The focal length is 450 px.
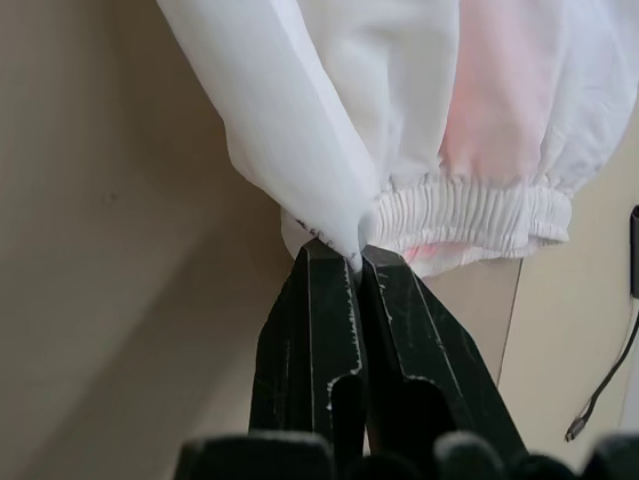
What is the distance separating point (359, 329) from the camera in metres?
0.064

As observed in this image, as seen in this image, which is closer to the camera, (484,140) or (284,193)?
(284,193)

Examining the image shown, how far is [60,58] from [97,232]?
0.031 m

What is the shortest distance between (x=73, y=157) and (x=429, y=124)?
0.252 feet

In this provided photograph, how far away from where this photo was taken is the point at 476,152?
0.402 ft

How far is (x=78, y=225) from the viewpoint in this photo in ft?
0.266

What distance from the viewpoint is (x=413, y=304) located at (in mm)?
69

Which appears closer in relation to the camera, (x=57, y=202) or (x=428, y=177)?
(x=57, y=202)

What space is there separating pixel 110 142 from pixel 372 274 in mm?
54

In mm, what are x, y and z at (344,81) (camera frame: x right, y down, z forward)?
(5, -31, 88)

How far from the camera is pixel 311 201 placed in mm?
77

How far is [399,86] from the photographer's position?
0.099 meters

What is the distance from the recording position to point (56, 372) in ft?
0.273

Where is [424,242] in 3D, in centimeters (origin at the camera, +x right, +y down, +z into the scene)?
(2.9, 0.1, 12.4)

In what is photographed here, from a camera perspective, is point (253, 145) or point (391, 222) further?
point (391, 222)

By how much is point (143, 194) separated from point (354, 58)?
50mm

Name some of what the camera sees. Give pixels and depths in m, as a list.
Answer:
- elastic waistband (474,206): 0.127 m

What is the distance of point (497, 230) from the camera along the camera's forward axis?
0.433 feet
